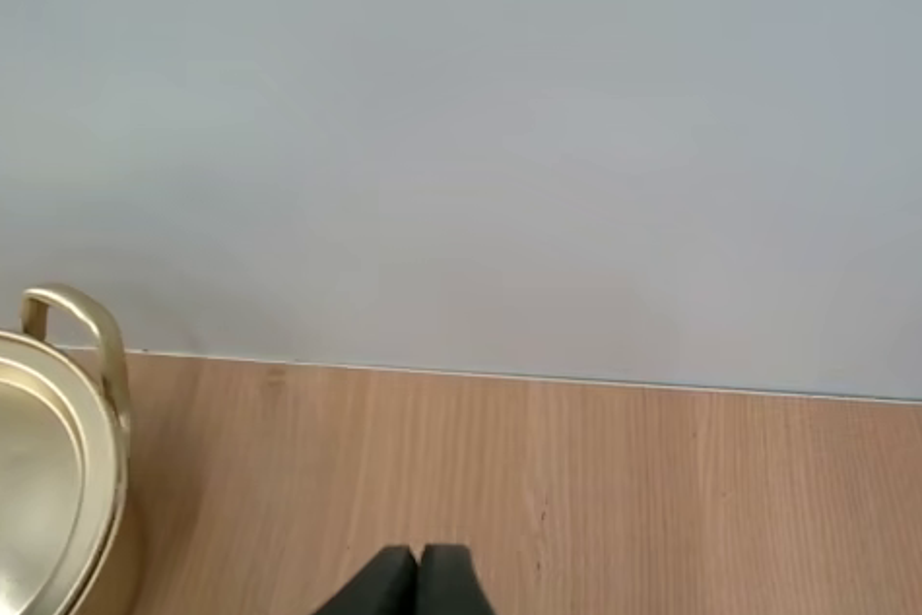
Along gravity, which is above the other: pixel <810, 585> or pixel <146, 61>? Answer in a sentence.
Pixel <146, 61> is higher.

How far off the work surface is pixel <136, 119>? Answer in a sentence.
Its height is 0.156 m.

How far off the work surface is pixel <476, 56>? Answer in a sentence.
It's 0.184 m up.

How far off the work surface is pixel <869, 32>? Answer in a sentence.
It's 0.197 m up.

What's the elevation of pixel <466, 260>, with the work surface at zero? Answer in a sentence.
Its height is 0.086 m.

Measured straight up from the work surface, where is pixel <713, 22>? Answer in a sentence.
It's 0.198 m up.

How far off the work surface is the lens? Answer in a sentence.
The camera is at 0.328 m.

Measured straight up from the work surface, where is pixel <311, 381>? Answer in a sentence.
Its height is 0.000 m.

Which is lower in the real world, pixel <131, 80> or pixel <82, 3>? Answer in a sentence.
Pixel <131, 80> is lower.

